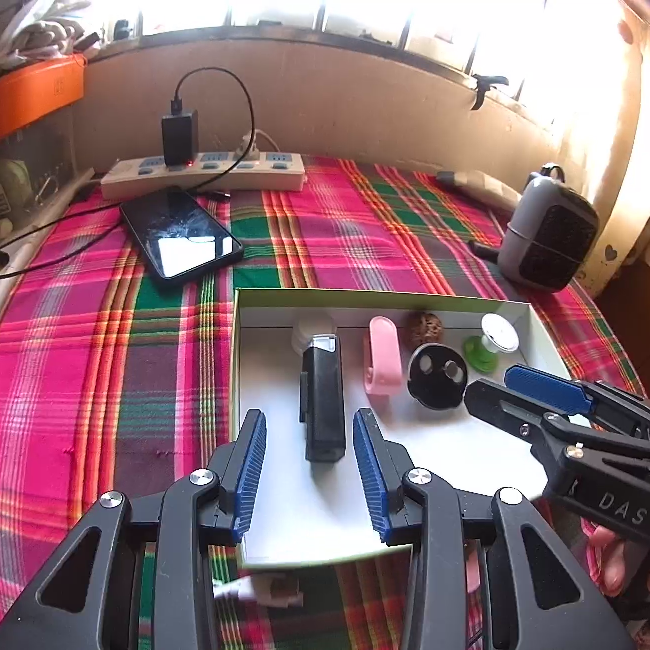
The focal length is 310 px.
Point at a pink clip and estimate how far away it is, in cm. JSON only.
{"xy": [383, 359], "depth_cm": 17.3}
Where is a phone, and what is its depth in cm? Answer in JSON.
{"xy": [181, 239], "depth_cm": 23.9}
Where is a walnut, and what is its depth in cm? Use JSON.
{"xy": [426, 325], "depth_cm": 19.4}
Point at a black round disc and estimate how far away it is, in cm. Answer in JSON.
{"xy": [437, 375], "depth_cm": 17.7}
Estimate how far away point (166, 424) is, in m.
0.154
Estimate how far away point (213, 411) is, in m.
0.163
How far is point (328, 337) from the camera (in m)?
0.171
